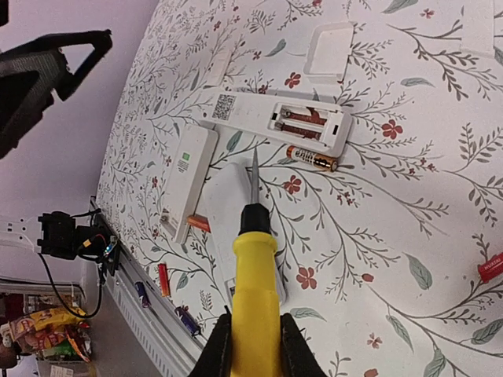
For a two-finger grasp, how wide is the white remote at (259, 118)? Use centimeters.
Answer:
3.5 cm
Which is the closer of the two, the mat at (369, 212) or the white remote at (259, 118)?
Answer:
the mat
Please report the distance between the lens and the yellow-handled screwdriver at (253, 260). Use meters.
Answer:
0.097 m
